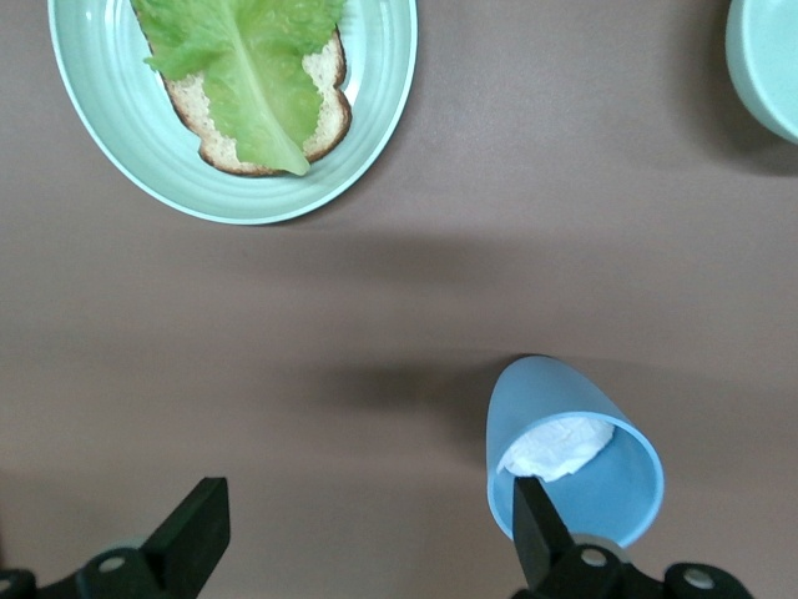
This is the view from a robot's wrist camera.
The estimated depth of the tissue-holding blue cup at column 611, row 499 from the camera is 25.2 cm.
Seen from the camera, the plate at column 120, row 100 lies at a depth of 28.0 cm.
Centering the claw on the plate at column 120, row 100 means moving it 15.5 cm to the left and 17.1 cm up.
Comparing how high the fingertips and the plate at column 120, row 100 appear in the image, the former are lower.
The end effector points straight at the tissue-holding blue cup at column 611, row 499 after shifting 12.0 cm to the right and 4.8 cm down.
